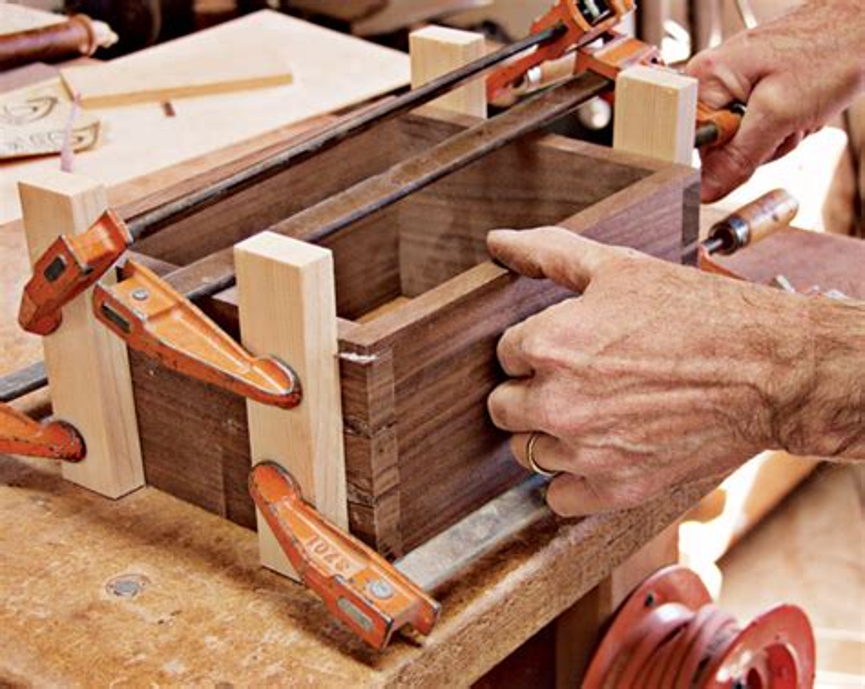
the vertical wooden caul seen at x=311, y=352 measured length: 17.5 cm
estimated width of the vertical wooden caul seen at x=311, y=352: 4.9 cm
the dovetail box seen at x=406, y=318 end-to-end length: 33.0 cm
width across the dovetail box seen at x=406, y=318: 23.3 cm
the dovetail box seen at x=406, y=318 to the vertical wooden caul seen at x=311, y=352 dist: 5.5 cm
